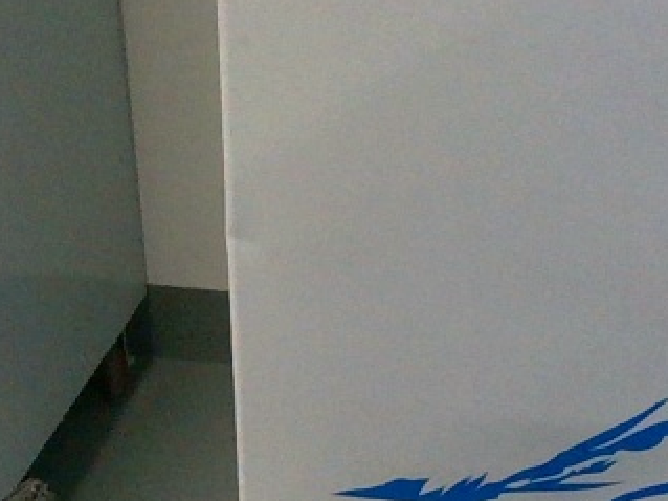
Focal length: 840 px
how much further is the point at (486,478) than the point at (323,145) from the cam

About 0.044 meters

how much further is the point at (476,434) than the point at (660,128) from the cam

About 0.049 meters

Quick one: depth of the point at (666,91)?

About 0.214 meters

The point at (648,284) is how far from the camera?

About 0.237 meters

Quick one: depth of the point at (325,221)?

About 0.241 meters

